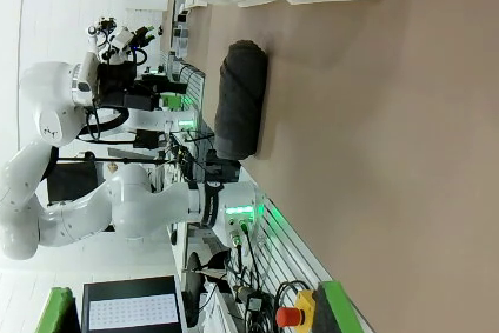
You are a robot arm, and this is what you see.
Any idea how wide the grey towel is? 81 millimetres
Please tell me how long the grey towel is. 214 millimetres
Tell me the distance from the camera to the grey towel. 733 millimetres
